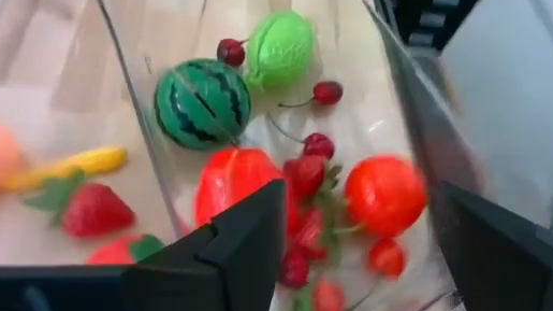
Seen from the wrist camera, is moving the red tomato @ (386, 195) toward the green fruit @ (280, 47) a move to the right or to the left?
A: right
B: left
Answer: B
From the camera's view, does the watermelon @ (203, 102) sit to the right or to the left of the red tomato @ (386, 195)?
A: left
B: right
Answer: A
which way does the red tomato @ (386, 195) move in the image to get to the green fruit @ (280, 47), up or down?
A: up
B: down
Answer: A
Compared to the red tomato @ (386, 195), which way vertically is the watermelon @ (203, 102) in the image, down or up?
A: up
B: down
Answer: A
